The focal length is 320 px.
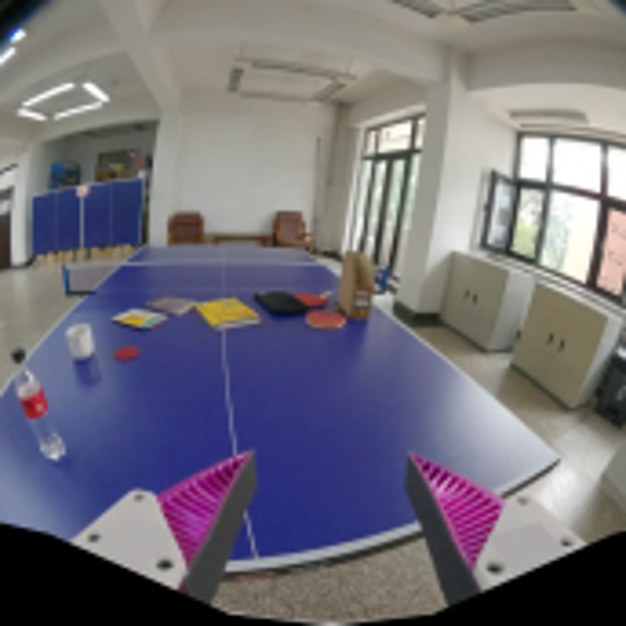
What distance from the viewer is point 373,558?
3.178ft

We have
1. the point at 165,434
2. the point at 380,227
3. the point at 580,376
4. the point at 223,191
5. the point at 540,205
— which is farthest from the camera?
the point at 223,191

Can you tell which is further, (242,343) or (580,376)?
(580,376)

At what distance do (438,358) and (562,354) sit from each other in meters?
2.102

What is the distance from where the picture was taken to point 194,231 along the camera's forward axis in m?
5.936

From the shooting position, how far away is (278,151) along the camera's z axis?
6257mm

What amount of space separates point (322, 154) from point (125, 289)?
245.47 inches

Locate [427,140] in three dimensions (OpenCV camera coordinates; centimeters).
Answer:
(136.3, -216.5, 331.9)

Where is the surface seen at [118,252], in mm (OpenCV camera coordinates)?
(-4126, -1342, 5730)

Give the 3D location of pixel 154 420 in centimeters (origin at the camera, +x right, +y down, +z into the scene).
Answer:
(-36.2, 23.4, 62.7)

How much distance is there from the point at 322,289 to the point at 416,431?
1.162m

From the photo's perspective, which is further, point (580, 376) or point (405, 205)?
point (405, 205)

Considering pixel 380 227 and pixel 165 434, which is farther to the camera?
pixel 380 227

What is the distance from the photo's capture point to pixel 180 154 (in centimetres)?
566.1

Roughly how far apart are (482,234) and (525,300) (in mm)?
1204

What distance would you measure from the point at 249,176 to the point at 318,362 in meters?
6.314

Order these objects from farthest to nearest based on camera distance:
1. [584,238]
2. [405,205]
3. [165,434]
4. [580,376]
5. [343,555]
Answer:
1. [405,205]
2. [584,238]
3. [580,376]
4. [165,434]
5. [343,555]

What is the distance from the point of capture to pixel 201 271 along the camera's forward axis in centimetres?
191.0

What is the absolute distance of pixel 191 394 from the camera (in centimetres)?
74.1

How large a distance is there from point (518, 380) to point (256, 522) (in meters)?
3.008

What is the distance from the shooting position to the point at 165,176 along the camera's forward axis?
18.071 ft

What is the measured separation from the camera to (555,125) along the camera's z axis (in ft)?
8.147

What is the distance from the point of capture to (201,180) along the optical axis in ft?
19.778
